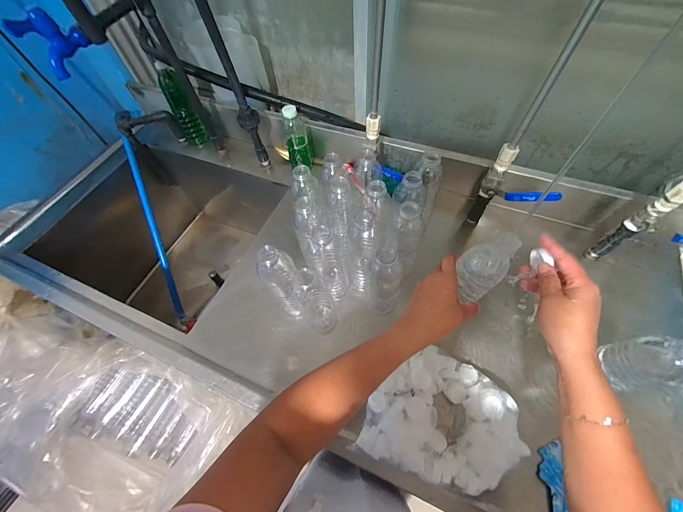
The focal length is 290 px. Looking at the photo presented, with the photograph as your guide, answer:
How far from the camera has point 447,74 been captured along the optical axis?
0.611 m

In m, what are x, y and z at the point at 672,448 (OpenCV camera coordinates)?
(0.501, 0.291, 0.434)

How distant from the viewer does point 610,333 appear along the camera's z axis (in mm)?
527

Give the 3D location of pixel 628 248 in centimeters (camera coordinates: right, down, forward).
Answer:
(60.8, -1.7, 60.7)

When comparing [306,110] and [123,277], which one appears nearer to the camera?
[306,110]

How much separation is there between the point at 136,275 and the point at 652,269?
61.58 inches

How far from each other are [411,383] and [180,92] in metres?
0.909

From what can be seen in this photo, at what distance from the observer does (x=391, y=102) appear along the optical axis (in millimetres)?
692

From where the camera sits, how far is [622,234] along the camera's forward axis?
20.92 inches

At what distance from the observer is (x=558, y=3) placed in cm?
59.1

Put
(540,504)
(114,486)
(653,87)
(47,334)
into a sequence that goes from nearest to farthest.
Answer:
(540,504) < (653,87) < (114,486) < (47,334)

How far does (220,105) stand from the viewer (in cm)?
80.8

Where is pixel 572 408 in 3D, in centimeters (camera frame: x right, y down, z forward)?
(24.0, 15.8, 29.7)

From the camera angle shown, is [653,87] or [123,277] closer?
[653,87]

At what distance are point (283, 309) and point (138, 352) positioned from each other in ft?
1.617

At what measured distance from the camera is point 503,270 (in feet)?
1.214

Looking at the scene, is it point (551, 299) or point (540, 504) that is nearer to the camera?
point (551, 299)

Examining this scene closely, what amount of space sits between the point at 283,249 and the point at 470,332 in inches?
26.82

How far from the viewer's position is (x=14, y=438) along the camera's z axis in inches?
26.88

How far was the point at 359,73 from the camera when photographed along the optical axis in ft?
2.095

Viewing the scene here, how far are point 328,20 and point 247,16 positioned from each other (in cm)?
23.4

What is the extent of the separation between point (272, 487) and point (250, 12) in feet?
3.067

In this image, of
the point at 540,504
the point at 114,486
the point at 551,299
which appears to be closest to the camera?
the point at 551,299
